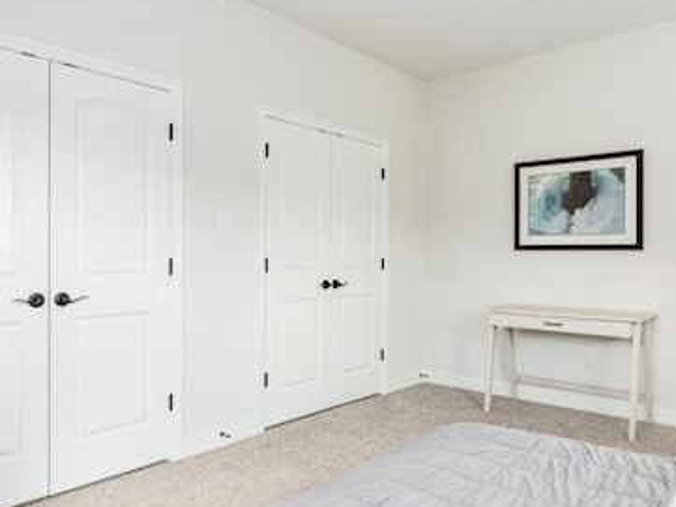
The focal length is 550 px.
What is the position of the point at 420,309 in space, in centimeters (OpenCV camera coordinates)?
(77, 52, 505)

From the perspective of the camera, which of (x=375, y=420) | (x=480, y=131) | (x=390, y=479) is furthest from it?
(x=480, y=131)

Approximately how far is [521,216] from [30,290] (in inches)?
137

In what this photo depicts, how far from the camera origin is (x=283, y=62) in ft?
12.6

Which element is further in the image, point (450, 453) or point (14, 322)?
point (14, 322)

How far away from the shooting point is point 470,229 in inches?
189

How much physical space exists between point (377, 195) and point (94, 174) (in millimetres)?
2330

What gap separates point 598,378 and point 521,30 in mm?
2605

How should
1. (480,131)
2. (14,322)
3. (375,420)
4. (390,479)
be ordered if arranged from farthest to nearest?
(480,131) > (375,420) > (14,322) > (390,479)

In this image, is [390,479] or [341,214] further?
[341,214]

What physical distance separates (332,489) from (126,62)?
255 cm

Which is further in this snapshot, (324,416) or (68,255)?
(324,416)

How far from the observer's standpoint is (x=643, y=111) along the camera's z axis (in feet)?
12.7

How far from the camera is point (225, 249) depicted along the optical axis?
3485 mm

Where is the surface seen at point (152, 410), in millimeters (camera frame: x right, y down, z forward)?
(-1028, 881, 3095)

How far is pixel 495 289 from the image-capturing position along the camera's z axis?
4.59 m

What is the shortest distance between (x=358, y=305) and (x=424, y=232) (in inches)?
42.5

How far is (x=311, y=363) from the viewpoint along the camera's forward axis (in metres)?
4.05

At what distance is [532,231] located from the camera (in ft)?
14.4

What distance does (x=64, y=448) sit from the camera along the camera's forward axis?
275 centimetres

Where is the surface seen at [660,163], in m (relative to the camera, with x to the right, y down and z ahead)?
(2.26, -0.63, 3.79)

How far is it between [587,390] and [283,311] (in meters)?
2.24

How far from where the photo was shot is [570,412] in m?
3.99
